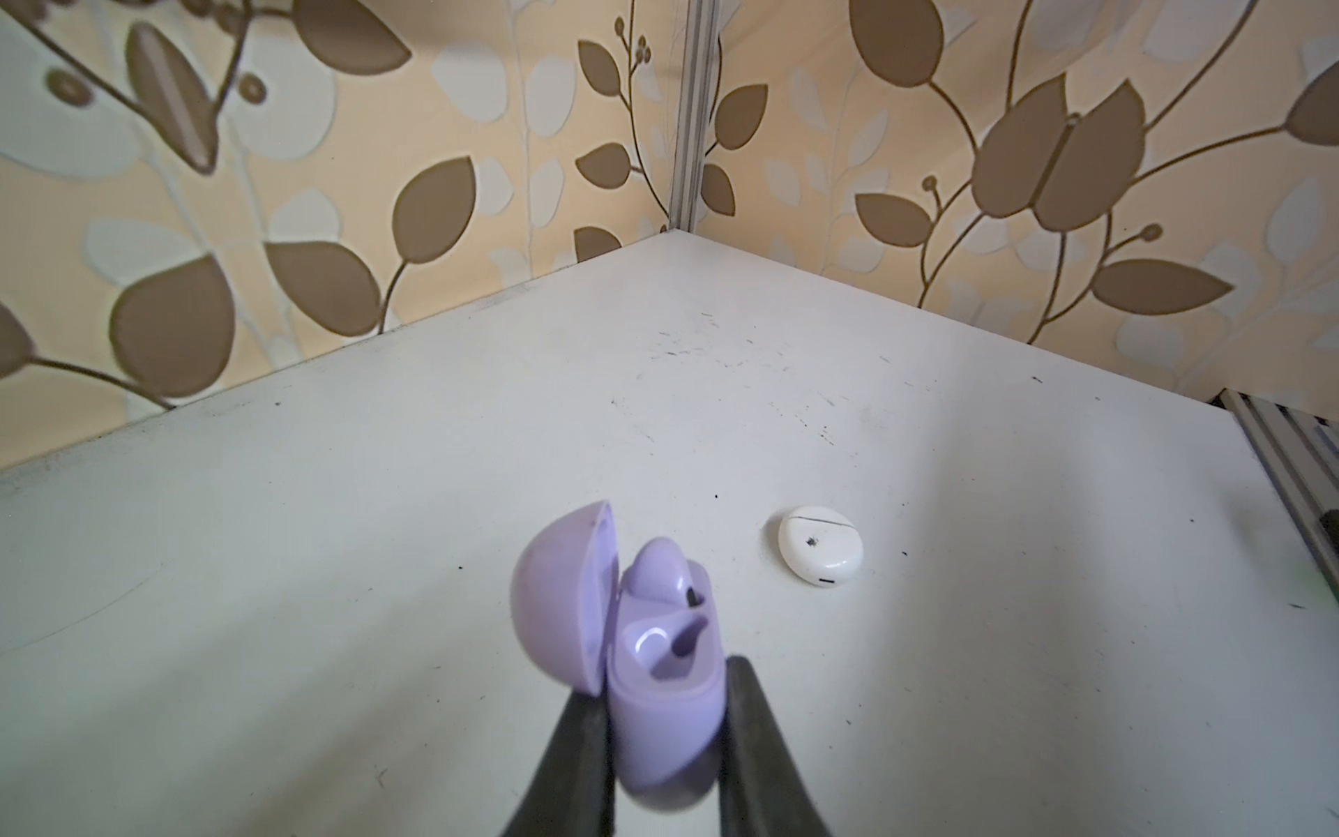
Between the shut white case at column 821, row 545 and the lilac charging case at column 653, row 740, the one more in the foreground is the lilac charging case.
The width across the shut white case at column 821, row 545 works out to 5.0 cm.
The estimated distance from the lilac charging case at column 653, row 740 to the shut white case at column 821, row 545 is 21.7 cm.
